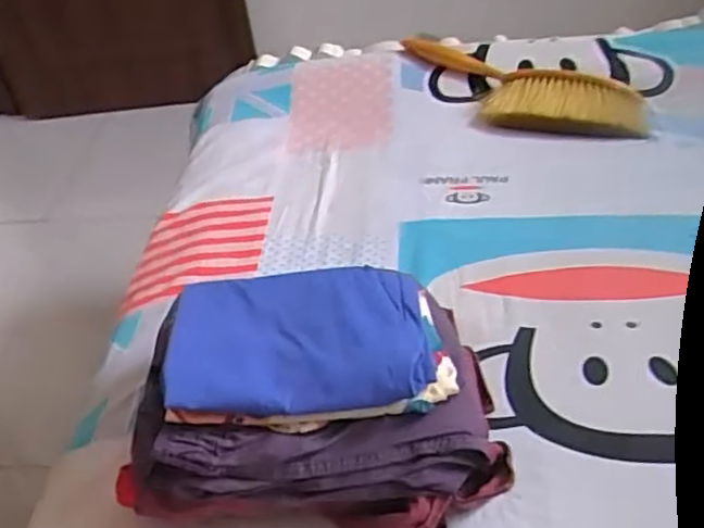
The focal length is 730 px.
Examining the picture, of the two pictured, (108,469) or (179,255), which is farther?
(179,255)

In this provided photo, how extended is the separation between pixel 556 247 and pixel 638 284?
0.115 meters

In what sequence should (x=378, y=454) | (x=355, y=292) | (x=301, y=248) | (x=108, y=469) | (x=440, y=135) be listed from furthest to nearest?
(x=440, y=135)
(x=301, y=248)
(x=108, y=469)
(x=355, y=292)
(x=378, y=454)

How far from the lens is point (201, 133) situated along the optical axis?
3.837ft

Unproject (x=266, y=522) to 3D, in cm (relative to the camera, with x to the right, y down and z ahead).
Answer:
(-7.3, 22.0, 62.4)

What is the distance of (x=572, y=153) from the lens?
101.7 centimetres

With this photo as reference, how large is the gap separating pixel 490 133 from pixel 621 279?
34.5 centimetres

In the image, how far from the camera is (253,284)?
0.653 meters

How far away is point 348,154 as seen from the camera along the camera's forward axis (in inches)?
40.95

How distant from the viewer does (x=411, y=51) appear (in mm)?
1194

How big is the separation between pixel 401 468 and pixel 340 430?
0.056 meters

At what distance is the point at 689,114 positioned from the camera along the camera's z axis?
108.3 cm

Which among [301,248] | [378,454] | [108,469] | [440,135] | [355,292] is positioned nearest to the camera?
[378,454]

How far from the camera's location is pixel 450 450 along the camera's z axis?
0.568m

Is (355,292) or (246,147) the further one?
(246,147)

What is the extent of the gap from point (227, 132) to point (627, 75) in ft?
2.048

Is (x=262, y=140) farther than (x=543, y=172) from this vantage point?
Yes

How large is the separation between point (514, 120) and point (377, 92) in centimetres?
22.4

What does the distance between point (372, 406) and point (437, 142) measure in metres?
0.577

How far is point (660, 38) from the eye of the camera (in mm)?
1213

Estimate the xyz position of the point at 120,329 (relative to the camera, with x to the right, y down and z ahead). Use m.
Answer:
(-0.274, 0.078, 0.863)

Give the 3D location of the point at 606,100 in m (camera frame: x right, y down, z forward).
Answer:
(0.373, -0.239, 1.069)

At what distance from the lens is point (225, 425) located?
57.7 cm
